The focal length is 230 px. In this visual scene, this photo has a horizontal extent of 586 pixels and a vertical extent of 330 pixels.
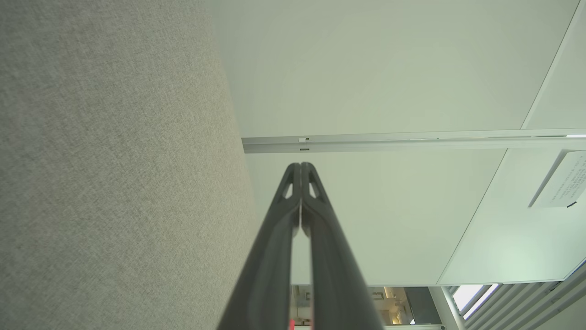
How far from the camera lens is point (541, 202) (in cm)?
90.8

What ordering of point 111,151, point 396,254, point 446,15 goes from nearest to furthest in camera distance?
point 111,151 → point 446,15 → point 396,254

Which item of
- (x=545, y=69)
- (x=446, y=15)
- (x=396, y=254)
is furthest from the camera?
(x=396, y=254)

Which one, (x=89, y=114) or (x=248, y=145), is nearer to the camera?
(x=89, y=114)

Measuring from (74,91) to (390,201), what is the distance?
40.42 inches

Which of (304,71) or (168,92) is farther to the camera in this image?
(304,71)

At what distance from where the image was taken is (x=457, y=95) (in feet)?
2.311

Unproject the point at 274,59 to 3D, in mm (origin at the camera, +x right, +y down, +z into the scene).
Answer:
(-63, -283, 661)

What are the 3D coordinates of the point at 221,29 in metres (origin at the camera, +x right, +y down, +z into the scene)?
(-0.206, -0.353, 0.620)

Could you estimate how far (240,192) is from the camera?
0.438 m

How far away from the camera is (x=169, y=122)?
0.224m

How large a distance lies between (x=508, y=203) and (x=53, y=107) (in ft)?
4.513

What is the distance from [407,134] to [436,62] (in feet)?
0.790

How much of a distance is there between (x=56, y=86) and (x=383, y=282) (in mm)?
1542

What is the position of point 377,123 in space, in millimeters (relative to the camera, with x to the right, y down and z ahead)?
(281, -109, 766)

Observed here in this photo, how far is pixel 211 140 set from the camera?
31.6cm

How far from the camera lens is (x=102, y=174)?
5.99 inches

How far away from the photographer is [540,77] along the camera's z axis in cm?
65.4

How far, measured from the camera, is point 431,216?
1.004 meters

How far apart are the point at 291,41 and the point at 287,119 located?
24.2cm

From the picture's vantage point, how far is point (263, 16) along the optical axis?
601 millimetres

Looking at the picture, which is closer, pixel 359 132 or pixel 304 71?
pixel 304 71

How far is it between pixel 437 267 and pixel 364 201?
0.689 meters
